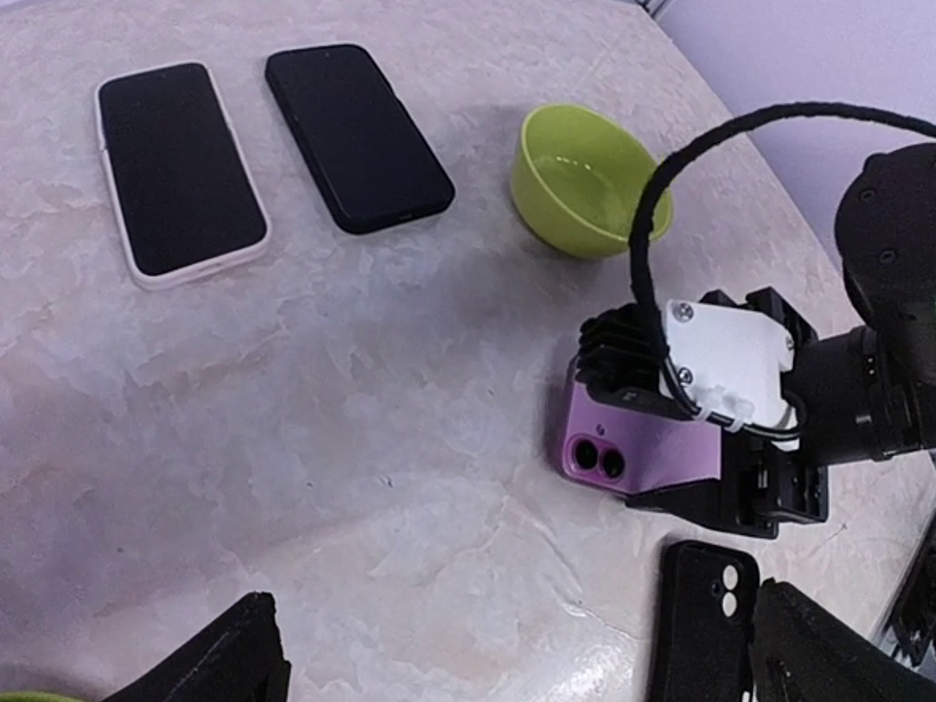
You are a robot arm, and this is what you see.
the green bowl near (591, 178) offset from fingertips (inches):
right by 2.3, then up by 1.1, then forward by 13.1
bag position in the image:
Not found
